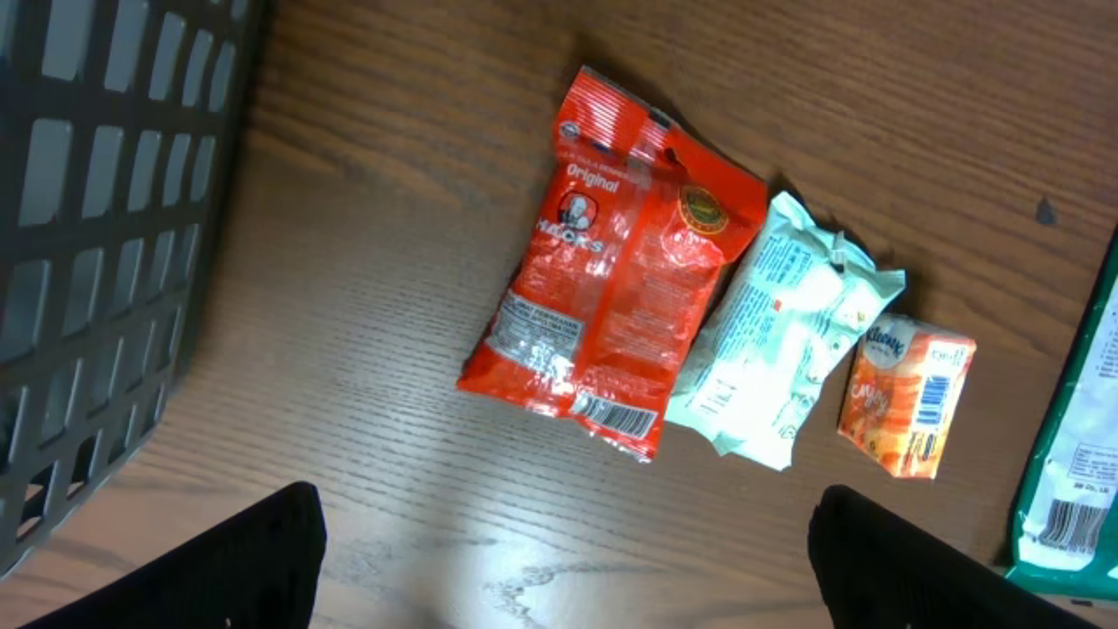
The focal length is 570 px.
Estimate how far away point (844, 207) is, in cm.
30.0
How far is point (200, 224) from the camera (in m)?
0.238
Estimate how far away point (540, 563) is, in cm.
33.3
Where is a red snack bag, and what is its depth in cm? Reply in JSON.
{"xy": [610, 262], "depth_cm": 26.4}
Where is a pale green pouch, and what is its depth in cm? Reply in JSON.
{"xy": [788, 357], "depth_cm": 28.6}
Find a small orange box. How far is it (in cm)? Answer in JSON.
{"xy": [905, 402], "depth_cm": 27.5}
